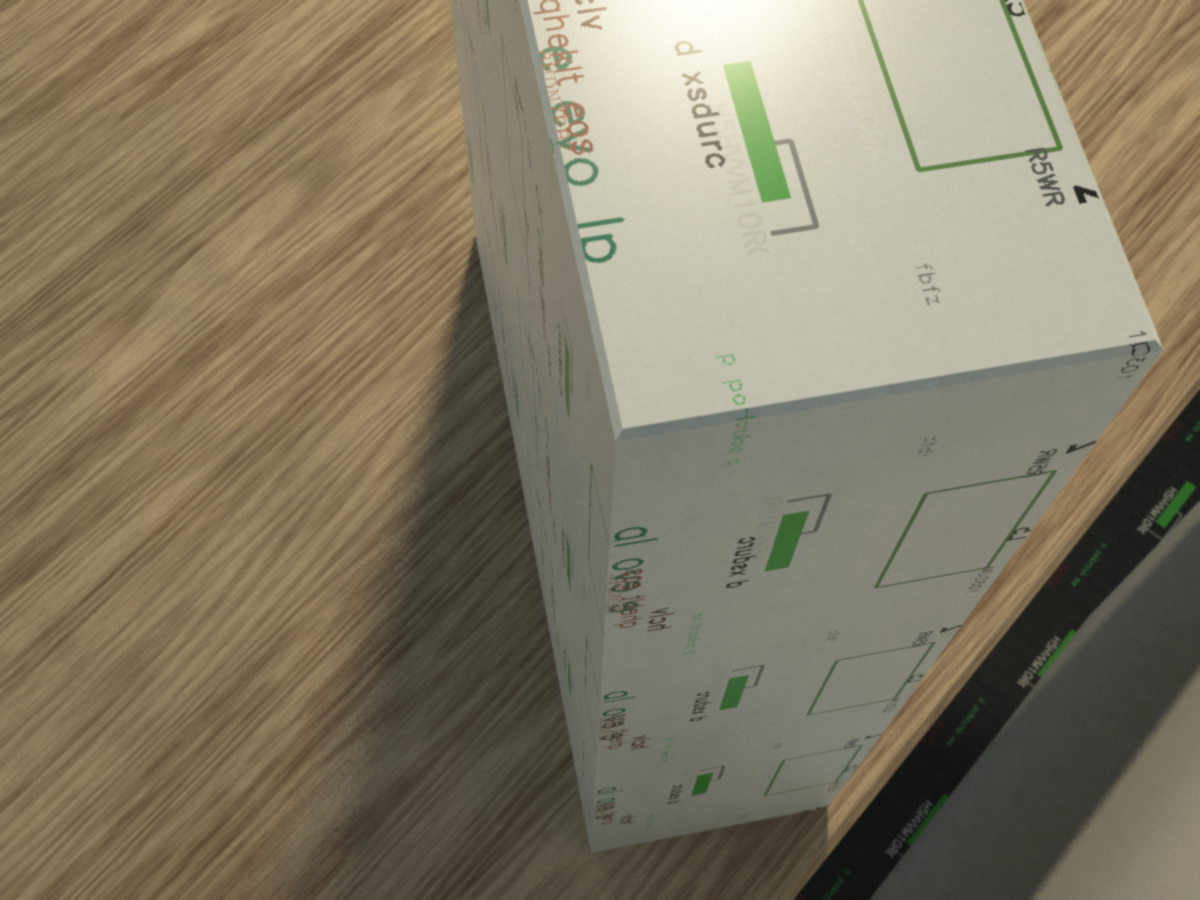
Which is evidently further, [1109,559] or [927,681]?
[1109,559]

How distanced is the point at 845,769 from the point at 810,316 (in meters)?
0.174

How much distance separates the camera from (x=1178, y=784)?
0.347 metres

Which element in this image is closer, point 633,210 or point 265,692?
point 633,210

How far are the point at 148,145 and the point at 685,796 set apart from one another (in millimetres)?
234

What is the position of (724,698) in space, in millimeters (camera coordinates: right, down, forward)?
(19, 38, 230)

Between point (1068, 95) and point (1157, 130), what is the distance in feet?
0.085

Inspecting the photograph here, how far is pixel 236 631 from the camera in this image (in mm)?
347

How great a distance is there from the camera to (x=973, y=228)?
0.148m

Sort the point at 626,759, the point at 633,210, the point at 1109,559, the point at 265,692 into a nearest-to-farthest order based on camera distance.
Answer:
the point at 633,210 < the point at 626,759 < the point at 265,692 < the point at 1109,559

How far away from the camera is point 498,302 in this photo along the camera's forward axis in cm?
32.7

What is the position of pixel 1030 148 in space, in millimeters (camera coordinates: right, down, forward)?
(44, -31, 152)

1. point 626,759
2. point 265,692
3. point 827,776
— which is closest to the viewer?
point 626,759

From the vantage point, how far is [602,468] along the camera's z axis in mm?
155

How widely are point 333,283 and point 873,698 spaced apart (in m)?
0.199

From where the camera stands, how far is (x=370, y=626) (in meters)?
0.349

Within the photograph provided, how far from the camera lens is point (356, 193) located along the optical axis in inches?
15.75

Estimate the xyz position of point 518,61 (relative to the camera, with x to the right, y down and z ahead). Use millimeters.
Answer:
(-9, -45, 174)

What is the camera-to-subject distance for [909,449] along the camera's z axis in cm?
15.4

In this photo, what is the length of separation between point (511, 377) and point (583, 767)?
8.5 centimetres

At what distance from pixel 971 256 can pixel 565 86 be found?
4.5 cm

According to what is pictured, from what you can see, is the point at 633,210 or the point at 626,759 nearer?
the point at 633,210

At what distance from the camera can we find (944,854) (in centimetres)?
81.8
